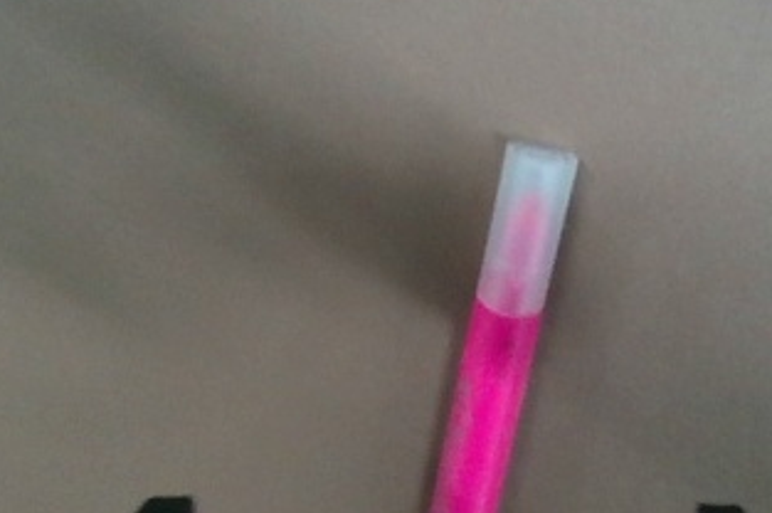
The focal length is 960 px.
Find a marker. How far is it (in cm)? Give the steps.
Pixel: (492, 413)
Edge pixels: (453, 394), (523, 409)
Span in the image = √((523 − 453)² + (409 − 394)²) = 72 px
True span ≈ 1.6 cm
Depth = focal length × true span ÷ span in the image = 960 × 1.6 ÷ 72 = 21.3 cm
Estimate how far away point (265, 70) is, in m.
0.203
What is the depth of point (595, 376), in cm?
21.9
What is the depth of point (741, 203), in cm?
20.4
